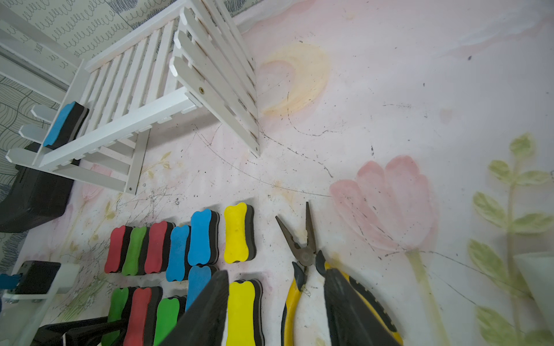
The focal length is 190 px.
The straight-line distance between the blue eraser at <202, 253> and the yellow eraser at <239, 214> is 7.2 centimetres.
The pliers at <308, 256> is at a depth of 22.0 centimetres.
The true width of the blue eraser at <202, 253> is 4.0 centimetres.
